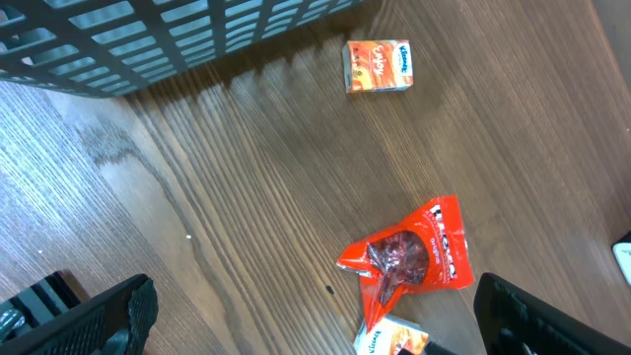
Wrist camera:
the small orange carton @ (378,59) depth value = 13.8 inches
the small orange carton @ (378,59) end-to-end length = 3.0 inches
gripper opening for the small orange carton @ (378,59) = 2.1 inches
